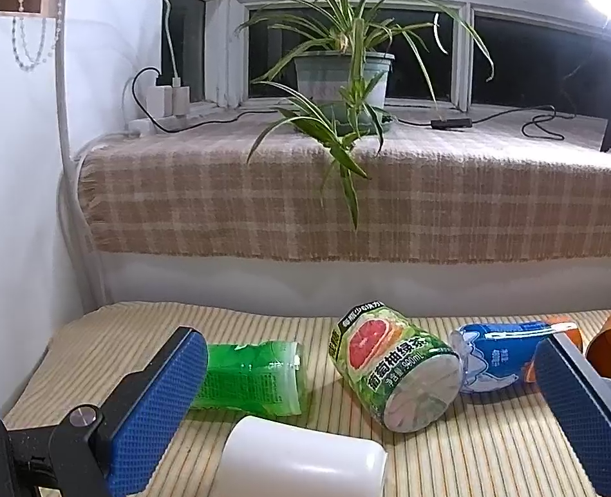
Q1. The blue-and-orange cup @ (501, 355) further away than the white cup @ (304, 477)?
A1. yes

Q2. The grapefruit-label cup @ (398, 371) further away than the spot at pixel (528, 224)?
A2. no

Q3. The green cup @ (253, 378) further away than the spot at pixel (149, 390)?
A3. yes

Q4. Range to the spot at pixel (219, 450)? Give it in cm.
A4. About 29.3 centimeters.

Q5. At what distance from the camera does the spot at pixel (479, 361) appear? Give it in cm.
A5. Looks like 30.5 centimeters.

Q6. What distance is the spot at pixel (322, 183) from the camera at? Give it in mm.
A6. 439 millimeters.

